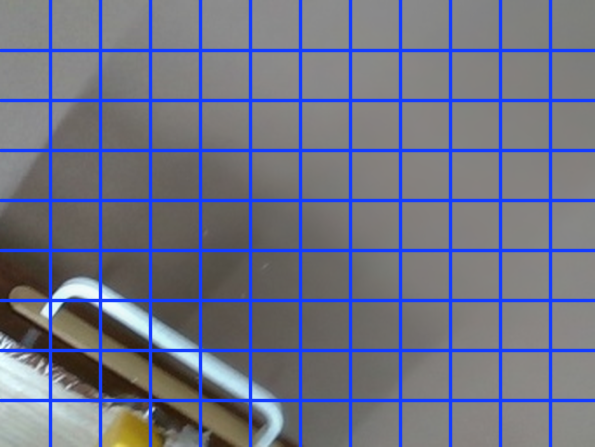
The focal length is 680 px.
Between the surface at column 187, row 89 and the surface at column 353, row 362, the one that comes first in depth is the surface at column 187, row 89.
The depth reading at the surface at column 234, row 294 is 0.554 m.
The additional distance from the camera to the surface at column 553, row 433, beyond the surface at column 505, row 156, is 0.092 m.
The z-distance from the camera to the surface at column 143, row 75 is 0.492 m.
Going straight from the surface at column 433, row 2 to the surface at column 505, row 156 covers 0.127 m.
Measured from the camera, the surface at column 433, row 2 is 0.479 m away.
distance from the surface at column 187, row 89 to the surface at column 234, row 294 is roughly 0.168 m
